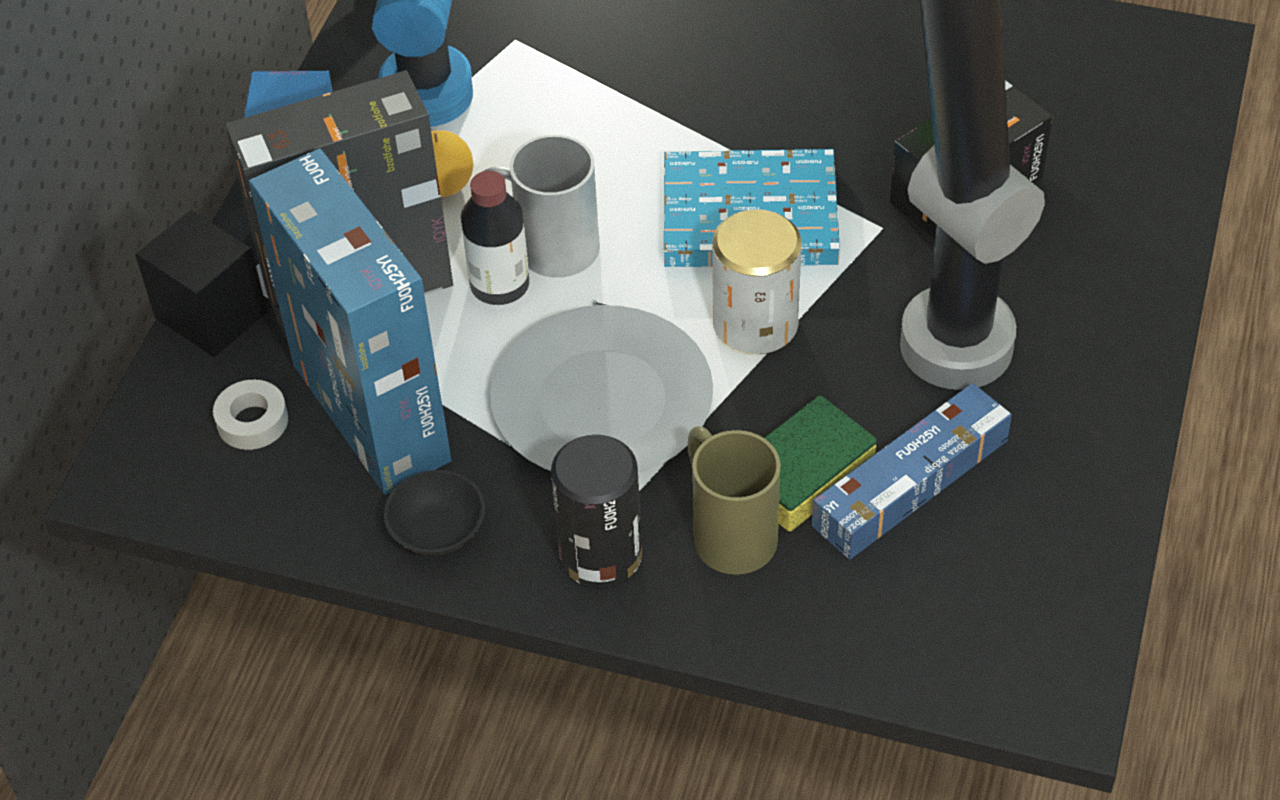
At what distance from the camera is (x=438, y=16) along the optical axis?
6.418ft

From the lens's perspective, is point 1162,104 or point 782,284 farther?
point 1162,104

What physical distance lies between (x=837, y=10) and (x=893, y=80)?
0.112 m

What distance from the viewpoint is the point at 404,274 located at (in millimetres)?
1637

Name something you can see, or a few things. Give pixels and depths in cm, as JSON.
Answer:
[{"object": "sponge", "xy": [816, 456], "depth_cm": 176.4}]

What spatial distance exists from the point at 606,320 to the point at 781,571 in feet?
0.956

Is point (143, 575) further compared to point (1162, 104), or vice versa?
point (143, 575)

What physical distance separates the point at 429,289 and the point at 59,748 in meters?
0.718

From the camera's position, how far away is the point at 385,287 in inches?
64.16

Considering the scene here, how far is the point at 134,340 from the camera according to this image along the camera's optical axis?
88.55 inches

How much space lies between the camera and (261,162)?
5.714ft

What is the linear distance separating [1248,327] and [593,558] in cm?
132.3

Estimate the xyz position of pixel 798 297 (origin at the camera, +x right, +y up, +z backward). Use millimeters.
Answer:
(134, 87, -1853)

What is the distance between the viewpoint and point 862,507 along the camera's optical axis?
1.728 m

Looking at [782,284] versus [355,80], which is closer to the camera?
[782,284]

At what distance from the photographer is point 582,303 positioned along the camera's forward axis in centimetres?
191.8

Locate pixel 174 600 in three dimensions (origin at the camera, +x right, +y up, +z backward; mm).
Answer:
(-532, -229, -2495)

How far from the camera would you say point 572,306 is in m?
1.916
